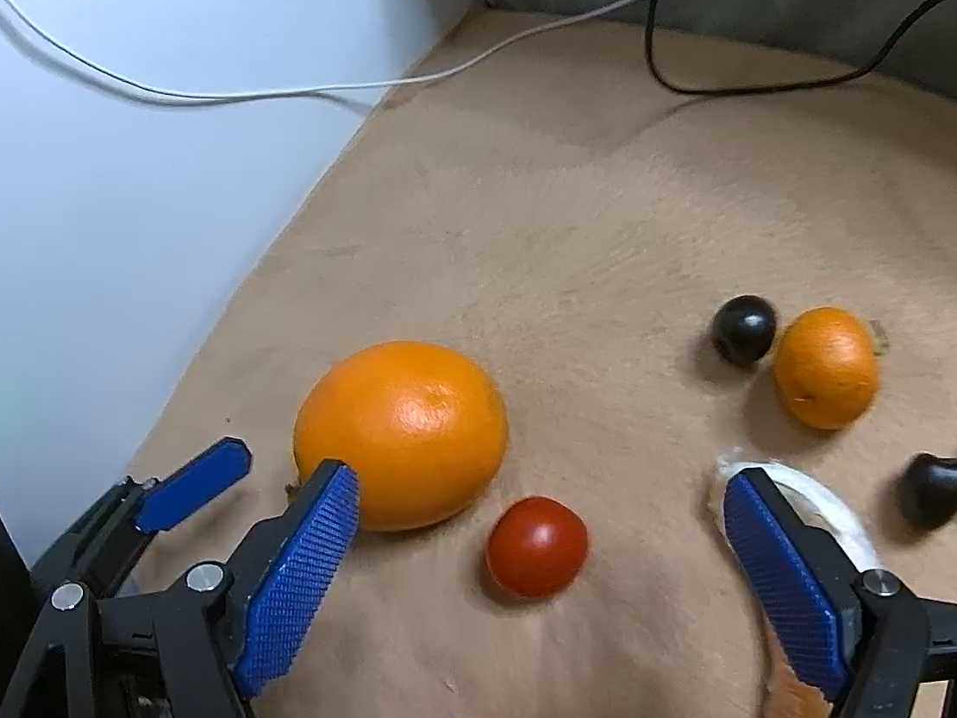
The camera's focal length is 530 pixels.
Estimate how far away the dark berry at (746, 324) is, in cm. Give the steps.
True size ≈ 2.4 cm
Opposite edges: (727, 364), (761, 296)
Apparent size = √((761 − 727)² + (364 − 296)²) = 76 px
Depth = focal length × true size ÷ apparent size = 530 × 2.4 ÷ 76 = 16.7 cm
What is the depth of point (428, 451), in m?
0.148
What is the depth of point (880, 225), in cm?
16.7
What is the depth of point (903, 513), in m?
0.123
